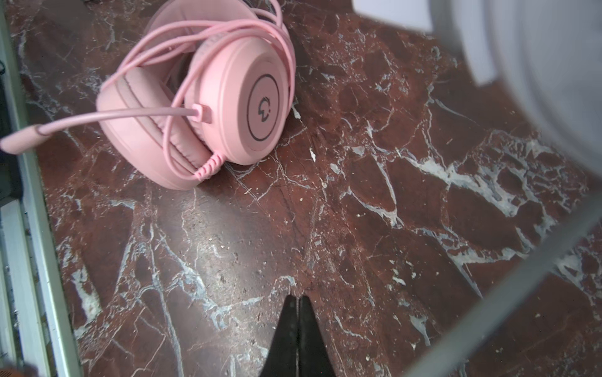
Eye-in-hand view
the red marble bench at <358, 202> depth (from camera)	8.6 in
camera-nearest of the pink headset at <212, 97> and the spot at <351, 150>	The pink headset at <212, 97>
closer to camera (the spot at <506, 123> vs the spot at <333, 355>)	The spot at <333, 355>
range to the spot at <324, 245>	8.4 in
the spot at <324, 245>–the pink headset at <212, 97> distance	6.2 in
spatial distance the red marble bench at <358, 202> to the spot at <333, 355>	5.3 in
